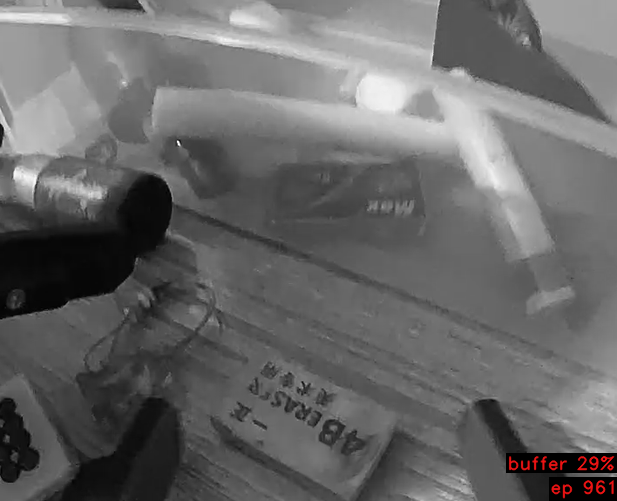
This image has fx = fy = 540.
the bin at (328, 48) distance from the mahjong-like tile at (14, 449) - 0.118m.
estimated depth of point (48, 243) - 0.112m.
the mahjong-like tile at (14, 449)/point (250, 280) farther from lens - Point (250, 280).
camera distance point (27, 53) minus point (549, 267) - 0.039m.
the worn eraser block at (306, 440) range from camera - 0.120m.
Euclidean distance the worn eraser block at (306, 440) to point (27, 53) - 0.152m.
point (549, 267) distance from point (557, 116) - 0.042m.
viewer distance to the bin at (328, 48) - 0.108m.
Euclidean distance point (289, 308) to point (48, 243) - 0.072m.
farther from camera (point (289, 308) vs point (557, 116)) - Point (289, 308).
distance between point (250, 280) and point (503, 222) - 0.079m.
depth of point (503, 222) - 0.116m.
